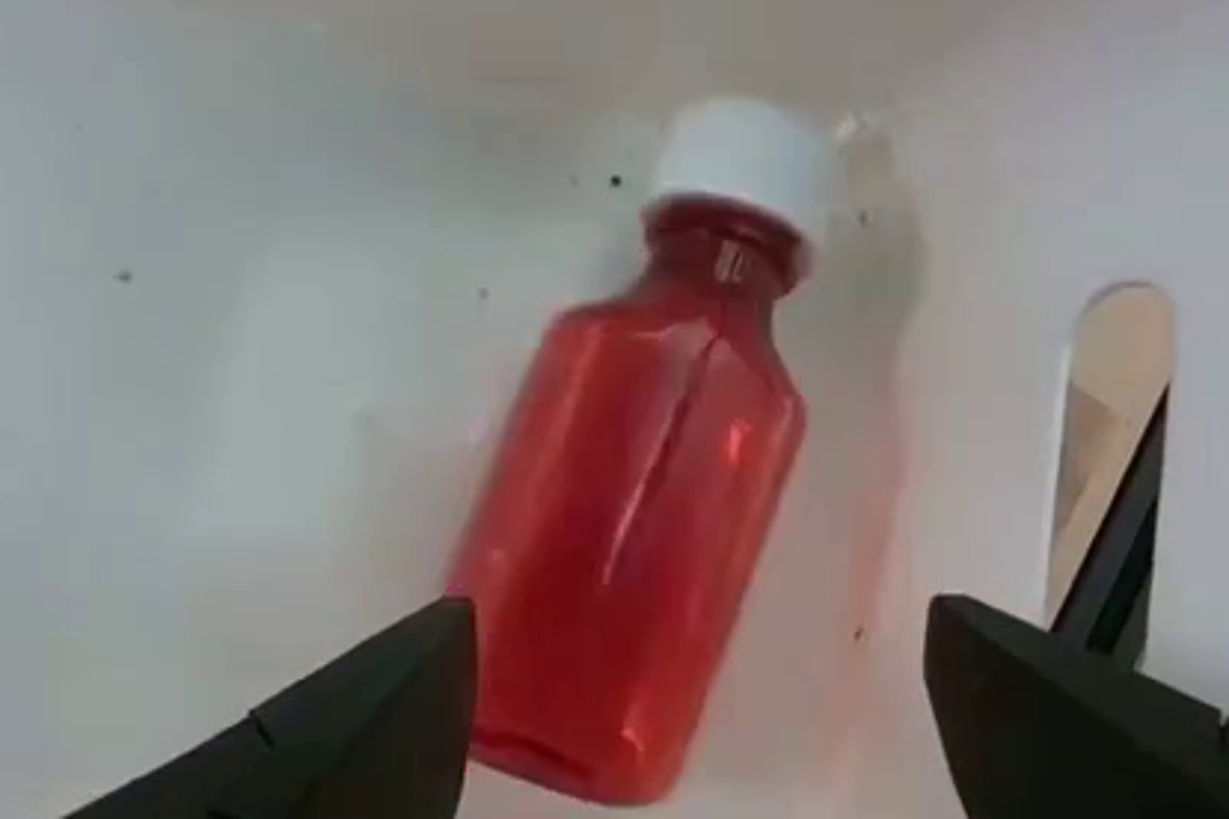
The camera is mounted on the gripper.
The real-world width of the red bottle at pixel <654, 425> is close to 4.3 centimetres.
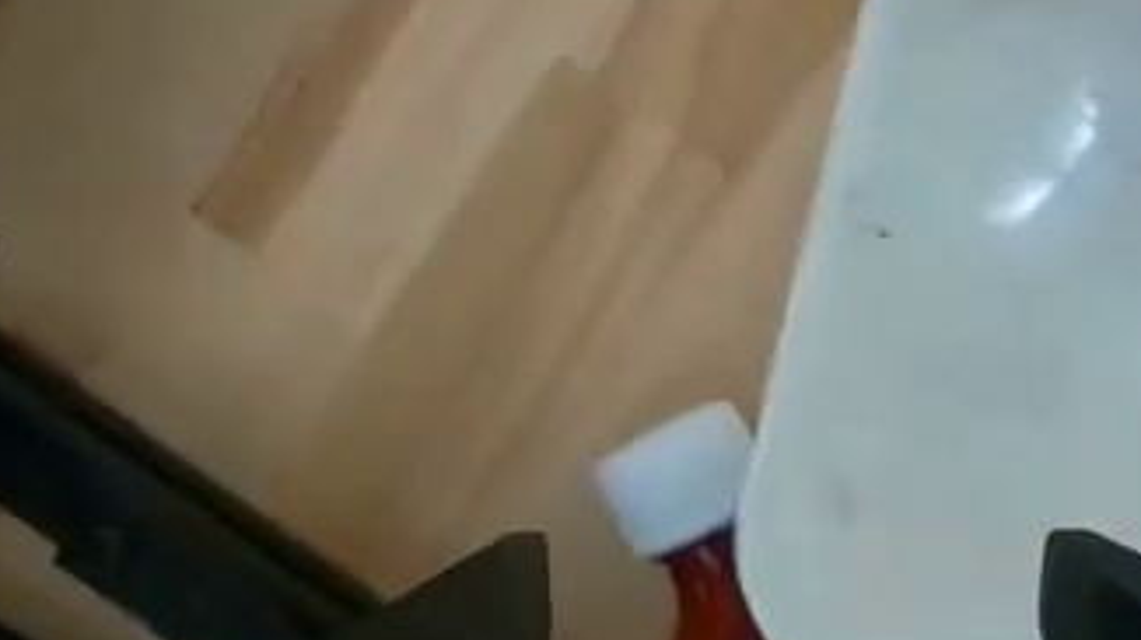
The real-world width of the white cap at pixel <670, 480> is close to 3.0 centimetres.
